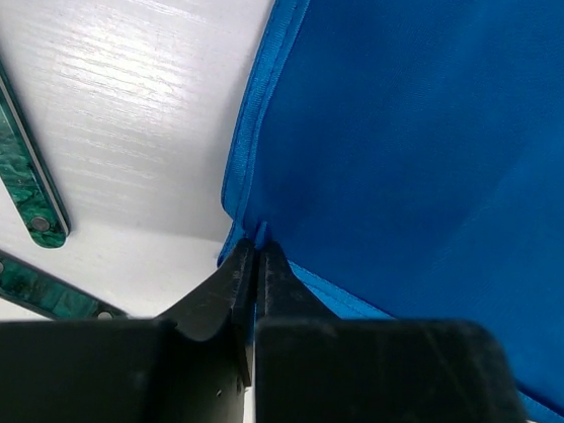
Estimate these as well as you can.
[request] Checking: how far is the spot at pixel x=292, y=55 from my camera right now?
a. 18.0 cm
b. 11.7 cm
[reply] b.
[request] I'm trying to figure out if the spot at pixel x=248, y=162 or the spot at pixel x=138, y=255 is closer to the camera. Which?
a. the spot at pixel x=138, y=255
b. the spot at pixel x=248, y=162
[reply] b.
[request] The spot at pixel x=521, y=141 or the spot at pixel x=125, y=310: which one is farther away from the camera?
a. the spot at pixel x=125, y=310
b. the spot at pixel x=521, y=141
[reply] a.
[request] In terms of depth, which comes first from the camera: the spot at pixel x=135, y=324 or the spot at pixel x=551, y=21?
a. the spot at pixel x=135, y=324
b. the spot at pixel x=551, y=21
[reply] a.
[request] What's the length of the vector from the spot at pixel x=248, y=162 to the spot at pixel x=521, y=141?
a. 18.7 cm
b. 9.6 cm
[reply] b.
